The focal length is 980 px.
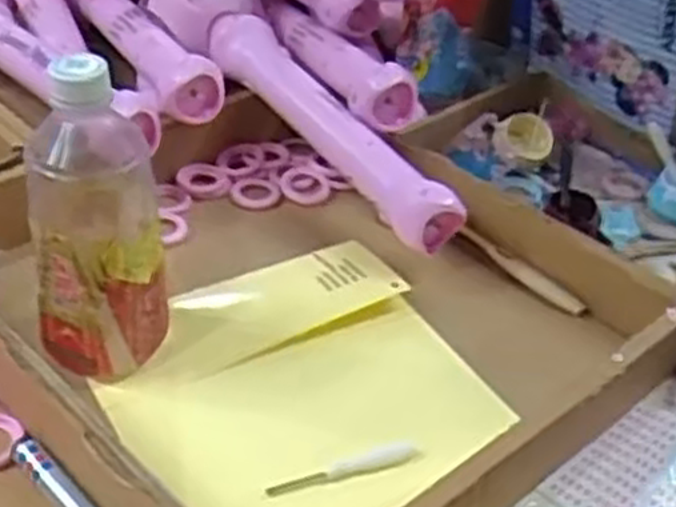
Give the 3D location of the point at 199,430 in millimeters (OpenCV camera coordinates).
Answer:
(-76, 97, 539)

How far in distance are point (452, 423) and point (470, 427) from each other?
0.033 feet

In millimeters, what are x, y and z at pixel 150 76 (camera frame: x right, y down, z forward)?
(-141, -132, 728)

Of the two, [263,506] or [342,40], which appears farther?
[342,40]

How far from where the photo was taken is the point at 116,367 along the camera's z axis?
56.2 cm

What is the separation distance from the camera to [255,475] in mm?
514

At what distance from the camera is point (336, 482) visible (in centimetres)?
51.8

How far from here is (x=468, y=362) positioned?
603 millimetres

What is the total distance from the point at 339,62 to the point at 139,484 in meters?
0.41

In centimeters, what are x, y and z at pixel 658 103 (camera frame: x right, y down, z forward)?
(25.6, -12.0, 78.4)

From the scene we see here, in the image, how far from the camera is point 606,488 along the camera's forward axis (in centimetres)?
54.2

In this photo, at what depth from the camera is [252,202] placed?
73.7 cm

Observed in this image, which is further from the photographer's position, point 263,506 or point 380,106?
point 380,106

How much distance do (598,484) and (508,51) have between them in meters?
0.46

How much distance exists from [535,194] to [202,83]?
275 mm

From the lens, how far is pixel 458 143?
0.79 metres

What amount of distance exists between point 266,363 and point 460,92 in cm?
33.4

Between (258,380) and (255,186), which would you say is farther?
(255,186)

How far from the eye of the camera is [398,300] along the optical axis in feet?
2.08

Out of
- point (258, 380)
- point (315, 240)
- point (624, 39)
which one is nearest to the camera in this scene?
point (258, 380)

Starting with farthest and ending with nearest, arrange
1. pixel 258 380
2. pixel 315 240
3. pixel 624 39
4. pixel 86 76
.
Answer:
1. pixel 624 39
2. pixel 315 240
3. pixel 258 380
4. pixel 86 76

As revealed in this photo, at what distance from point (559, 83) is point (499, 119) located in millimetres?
93

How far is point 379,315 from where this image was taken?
2.063ft
